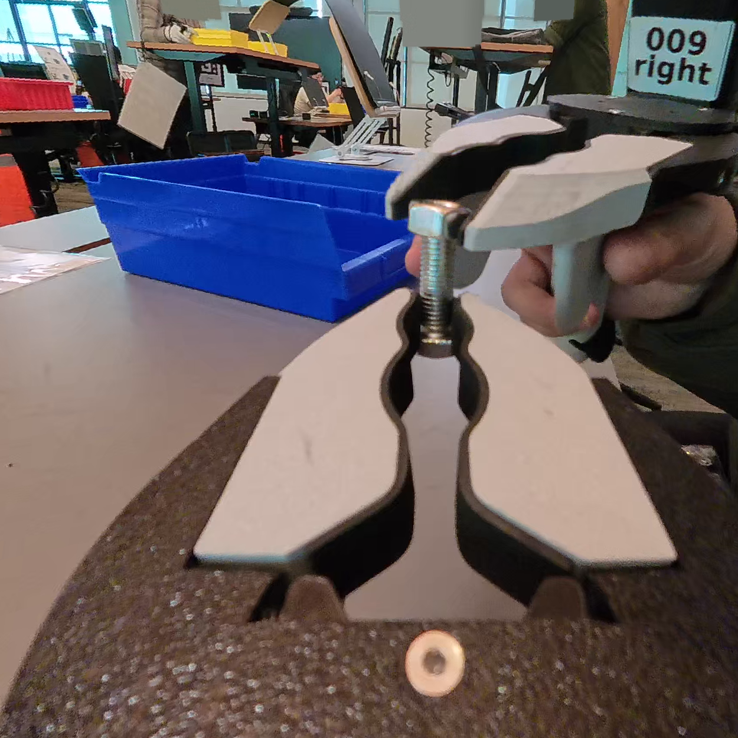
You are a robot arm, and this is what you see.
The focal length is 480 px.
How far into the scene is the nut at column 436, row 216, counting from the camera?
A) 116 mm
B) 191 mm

A

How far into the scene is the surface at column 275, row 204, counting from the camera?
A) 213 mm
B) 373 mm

B

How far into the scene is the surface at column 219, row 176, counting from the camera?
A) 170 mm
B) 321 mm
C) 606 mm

C

